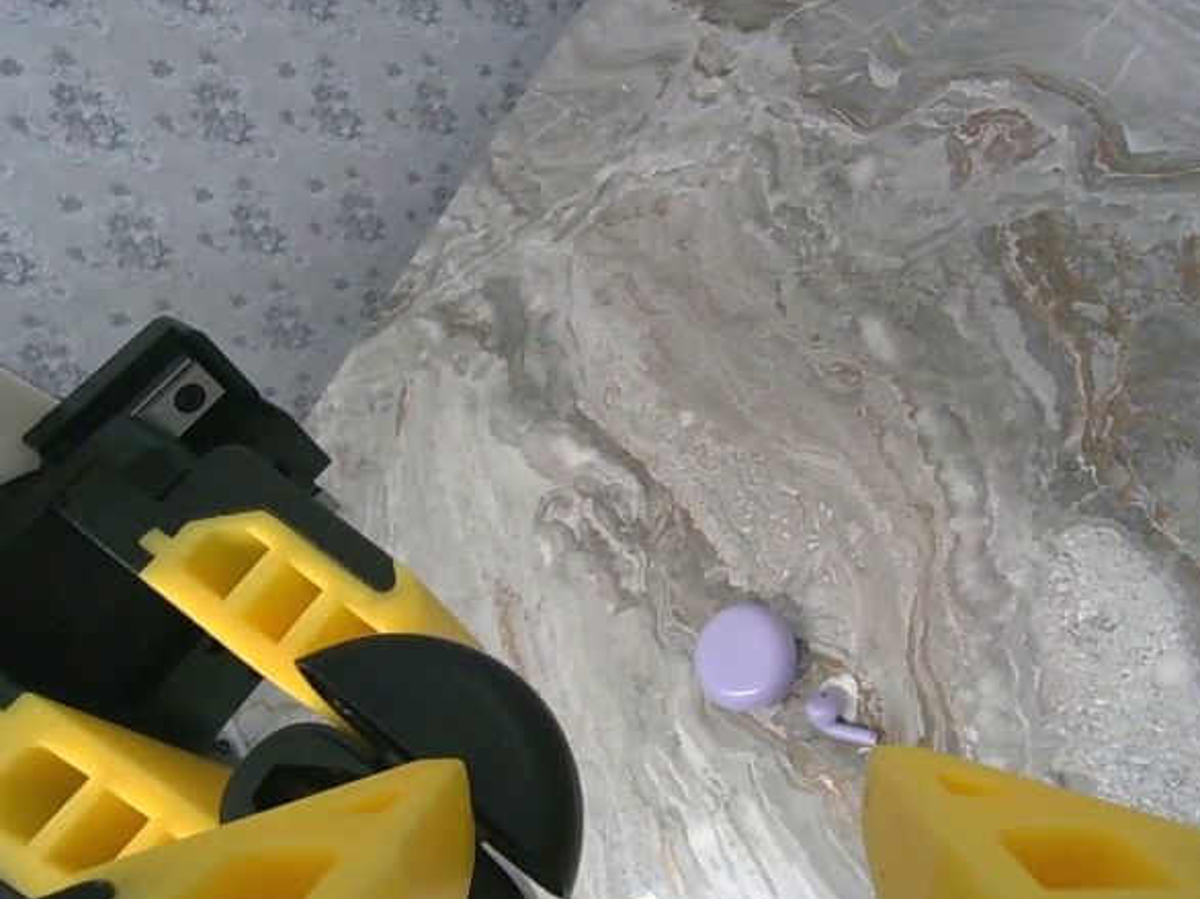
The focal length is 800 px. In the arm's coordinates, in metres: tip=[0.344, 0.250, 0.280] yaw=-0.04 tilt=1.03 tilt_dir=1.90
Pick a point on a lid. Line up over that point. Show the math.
Lid: at (441, 742)
Spot straight below the gripper: (1035, 862)
Error right in the picture ~ -0.028 m
Error up in the picture ~ 0.007 m
Picture right, in the arm's axes = (cos(yaw), sin(yaw)) = (cos(-0.04), sin(-0.04)) = (0.999, -0.040)
Picture up, in the arm's axes = (-sin(yaw), cos(yaw)) = (0.040, 0.999)
Move = error right * picture right + error up * picture up = -0.028 * (0.999, -0.040) + 0.007 * (0.040, 0.999) = (-0.028, 0.008) m
Goal = tip + move = (0.344, 0.250) + (-0.028, 0.008) = (0.316, 0.258) m
Distance to move = sqrt((-0.028)**2 + 0.008**2) = 0.029 m
Lined up before the move (within 0.02 m)? 0.029 >= 0.02, so no
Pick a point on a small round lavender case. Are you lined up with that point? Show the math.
Small round lavender case: at (744, 656)
Spot straight below the gripper: (1035, 862)
Error right in the picture ~ -0.102 m
Error up in the picture ~ 0.089 m
Picture right, in the arm's axes = (cos(yaw), sin(yaw)) = (cos(-0.04), sin(-0.04)) = (0.999, -0.040)
Picture up, in the arm's axes = (-sin(yaw), cos(yaw)) = (0.040, 0.999)
Move = error right * picture right + error up * picture up = -0.102 * (0.999, -0.040) + 0.089 * (0.040, 0.999) = (-0.098, 0.093) m
Goal = tip + move = (0.344, 0.250) + (-0.098, 0.093) = (0.246, 0.343) m
Distance to move = sqrt((-0.098)**2 + 0.093**2) = 0.135 m
Lined up (within 0.02 m)? 0.135 >= 0.02, so no
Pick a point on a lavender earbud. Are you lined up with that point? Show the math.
Lavender earbud: at (834, 711)
Spot straight below the gripper: (1035, 862)
Error right in the picture ~ -0.067 m
Error up in the picture ~ 0.062 m
Picture right, in the arm's axes = (cos(yaw), sin(yaw)) = (cos(-0.04), sin(-0.04)) = (0.999, -0.040)
Picture up, in the arm's axes = (-sin(yaw), cos(yaw)) = (0.040, 0.999)
Move = error right * picture right + error up * picture up = -0.067 * (0.999, -0.040) + 0.062 * (0.040, 0.999) = (-0.064, 0.065) m
Goal = tip + move = (0.344, 0.250) + (-0.064, 0.065) = (0.280, 0.315) m
Distance to move = sqrt((-0.064)**2 + 0.065**2) = 0.091 m
Lined up (within 0.02 m)? 0.091 >= 0.02, so no
